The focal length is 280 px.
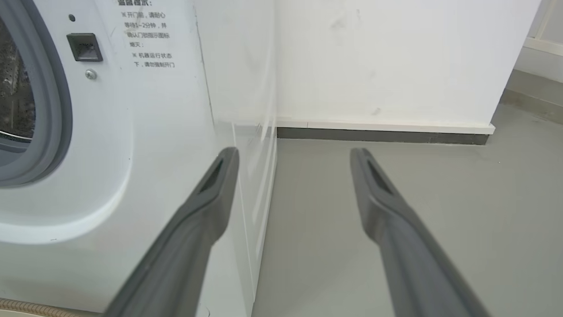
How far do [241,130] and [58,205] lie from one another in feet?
0.801

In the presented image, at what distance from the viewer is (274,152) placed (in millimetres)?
802

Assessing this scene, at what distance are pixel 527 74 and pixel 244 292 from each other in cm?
148.5

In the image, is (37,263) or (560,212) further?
(560,212)

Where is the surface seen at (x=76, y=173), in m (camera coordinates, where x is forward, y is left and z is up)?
(0.315, 0.225, -0.017)

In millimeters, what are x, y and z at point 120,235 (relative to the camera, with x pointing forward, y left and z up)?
(342, 189, -90)

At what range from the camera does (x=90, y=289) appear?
17.49 inches

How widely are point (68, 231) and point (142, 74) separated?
0.270m

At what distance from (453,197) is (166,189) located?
72.9 cm

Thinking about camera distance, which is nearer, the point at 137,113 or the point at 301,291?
the point at 137,113

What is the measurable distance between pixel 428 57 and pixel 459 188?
1.216 ft

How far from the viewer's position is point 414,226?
2.98 inches

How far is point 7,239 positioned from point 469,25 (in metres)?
1.025

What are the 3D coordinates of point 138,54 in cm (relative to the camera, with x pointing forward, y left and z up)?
(19.9, 10.2, 7.4)

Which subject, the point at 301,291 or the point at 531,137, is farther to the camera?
the point at 531,137

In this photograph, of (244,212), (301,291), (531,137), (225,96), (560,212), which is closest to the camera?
(225,96)

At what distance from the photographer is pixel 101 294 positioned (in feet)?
1.483

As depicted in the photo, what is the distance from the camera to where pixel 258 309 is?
21.21 inches

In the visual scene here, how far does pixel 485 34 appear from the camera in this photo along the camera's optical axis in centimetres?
70.9

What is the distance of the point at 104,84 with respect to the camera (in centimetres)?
23.9

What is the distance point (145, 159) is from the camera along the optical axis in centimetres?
26.2

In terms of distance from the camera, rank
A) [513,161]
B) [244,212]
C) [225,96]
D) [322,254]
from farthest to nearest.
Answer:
[513,161] > [322,254] > [244,212] > [225,96]

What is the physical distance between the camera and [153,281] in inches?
2.58
